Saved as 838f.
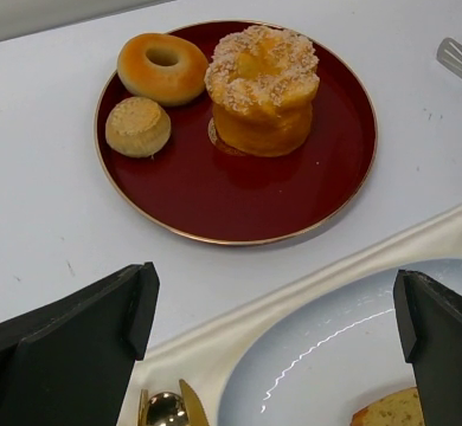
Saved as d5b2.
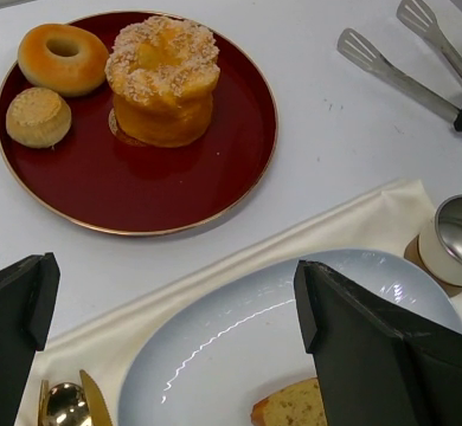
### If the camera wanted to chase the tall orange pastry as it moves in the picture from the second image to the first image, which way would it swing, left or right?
Right

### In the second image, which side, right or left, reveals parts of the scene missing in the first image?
Right

